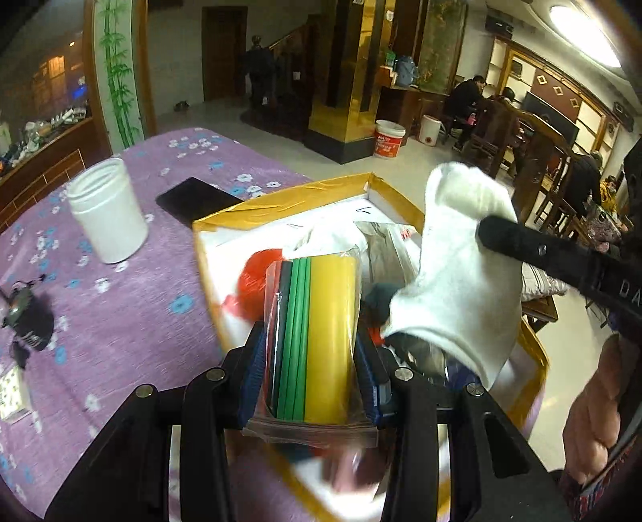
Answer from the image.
What's the camera depth reading for the spot at (478,132)? In meters, please.
Answer: Approximately 2.12 meters
Depth estimate for the spot at (280,146), please. In meters, please.
Answer: Approximately 2.23 meters
For this image, is the spot at (337,92) less than 0.9 meters away from the camera? Yes or no?
Answer: No
Along the viewing direction, how far away is the spot at (271,105)? In meters, please.
Answer: Approximately 2.68 meters
i need the depth for the spot at (323,76)
In meters, please.
Answer: Approximately 1.66 meters
